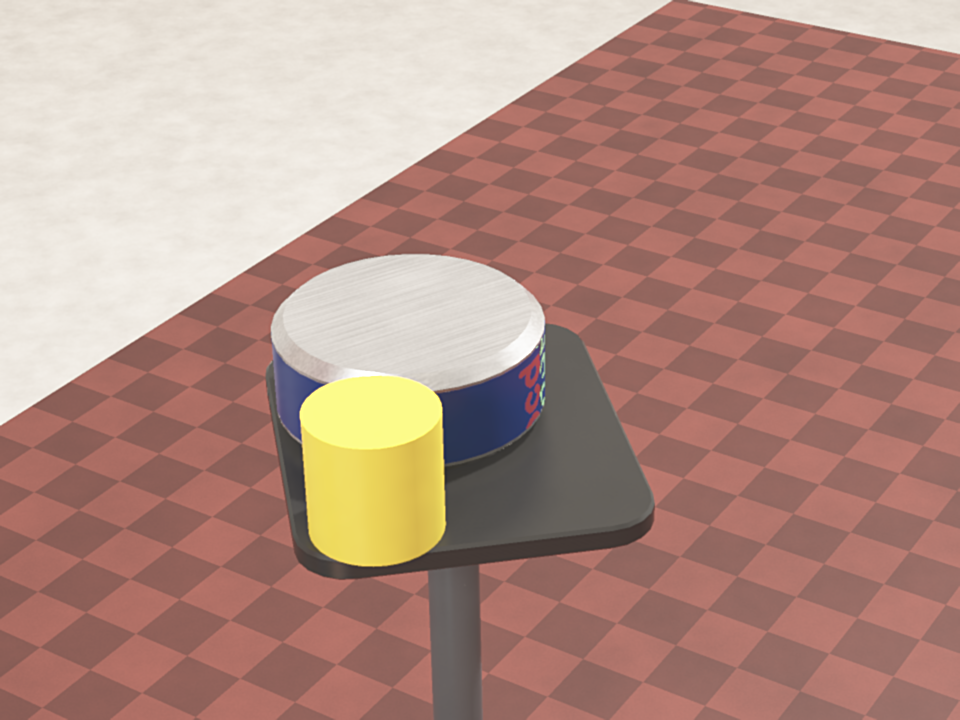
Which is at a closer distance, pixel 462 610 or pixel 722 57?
pixel 462 610

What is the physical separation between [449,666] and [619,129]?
0.737m

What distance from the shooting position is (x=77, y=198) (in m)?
3.066

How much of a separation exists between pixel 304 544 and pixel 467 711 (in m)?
0.128

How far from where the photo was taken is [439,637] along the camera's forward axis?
2.173 feet

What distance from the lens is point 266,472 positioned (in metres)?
0.995

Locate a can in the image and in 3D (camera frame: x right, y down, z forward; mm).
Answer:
(419, 340), at (-18, -6, 608)

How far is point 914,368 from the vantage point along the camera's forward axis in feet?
3.513

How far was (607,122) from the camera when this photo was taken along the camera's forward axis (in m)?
1.360

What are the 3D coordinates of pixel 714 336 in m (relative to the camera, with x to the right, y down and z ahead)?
(0.129, -0.013, 1.104)

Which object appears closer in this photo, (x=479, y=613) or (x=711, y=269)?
(x=479, y=613)

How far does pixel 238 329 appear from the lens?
3.677 ft

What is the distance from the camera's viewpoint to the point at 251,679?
2.809 feet

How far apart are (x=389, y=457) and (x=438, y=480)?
23 mm

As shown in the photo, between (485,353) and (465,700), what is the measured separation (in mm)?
138

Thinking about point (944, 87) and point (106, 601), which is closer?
point (106, 601)

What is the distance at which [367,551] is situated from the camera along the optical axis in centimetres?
56.5

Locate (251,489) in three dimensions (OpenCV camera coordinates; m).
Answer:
(-0.111, 0.063, 0.982)
